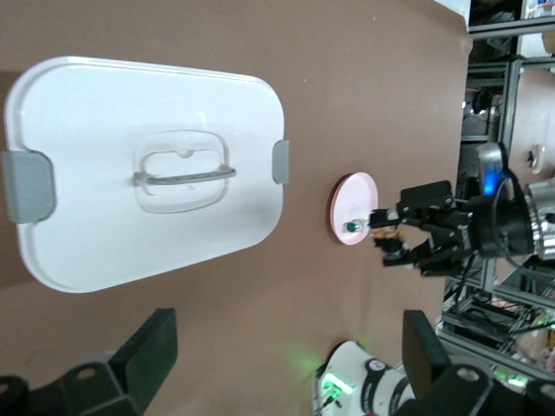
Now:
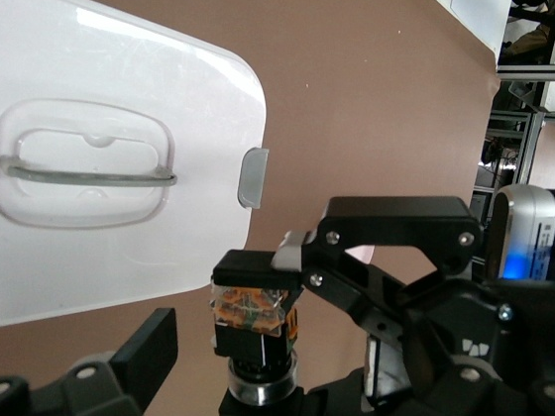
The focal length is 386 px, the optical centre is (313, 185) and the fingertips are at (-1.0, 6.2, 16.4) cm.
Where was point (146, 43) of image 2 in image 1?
[202, 84]
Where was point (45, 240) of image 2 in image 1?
[164, 221]
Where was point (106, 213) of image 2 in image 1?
[196, 199]
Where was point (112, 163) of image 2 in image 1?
[194, 167]
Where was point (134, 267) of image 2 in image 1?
[216, 233]
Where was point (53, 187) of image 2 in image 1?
[166, 187]
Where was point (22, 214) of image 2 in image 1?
[150, 206]
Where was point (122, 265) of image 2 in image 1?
[209, 232]
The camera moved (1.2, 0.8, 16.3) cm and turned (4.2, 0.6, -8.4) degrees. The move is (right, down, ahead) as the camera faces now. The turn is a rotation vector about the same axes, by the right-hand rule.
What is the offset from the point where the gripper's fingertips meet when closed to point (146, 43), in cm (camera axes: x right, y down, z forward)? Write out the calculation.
Same point in image 1: (202, 84)
Lens distortion: small
With the camera's turn undone = (202, 84) rotated by (-4.2, -0.6, 8.4) degrees = (213, 98)
Shift in x = 213 - 146 = 67 px
Pixels from centre = 213 - 313 = -100 px
Depth = (focal length × move right - pixels from centre × move ahead) / shift = (386 × 1.2 - (-100) × 16.3) / 67 = (463.2 - (-1630)) / 67 = 2093.2 / 67 = 31.2 cm
Right of the camera ≈ -13.7 cm
Down from the camera ≈ -11.7 cm
From the fingertips = (right, down, depth) - fingertips = (-13.7, -11.7, 31.2) - (-1.0, 6.2, 16.4) = (-12.7, -17.9, 14.8) cm
Between the fingers? no
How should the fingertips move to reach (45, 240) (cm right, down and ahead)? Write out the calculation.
Same point in image 1: (164, 221)
Lens distortion: small
With the camera's turn undone = (164, 221) rotated by (-4.2, -0.6, 8.4) degrees = (152, 227)
Shift in x = 152 - 45 = 107 px
Pixels from centre = 152 - 313 = -161 px
Depth = (focal length × move right - pixels from centre × move ahead) / shift = (386 × 1.2 - (-161) × 16.3) / 107 = (463.2 - (-2624.3)) / 107 = 3087.5 / 107 = 28.9 cm
Right of the camera ≈ -20.4 cm
Down from the camera ≈ 4.1 cm
From the fingertips = (right, down, depth) - fingertips = (-20.4, 4.1, 28.9) - (-1.0, 6.2, 16.4) = (-19.4, -2.1, 12.5) cm
Between the fingers? no
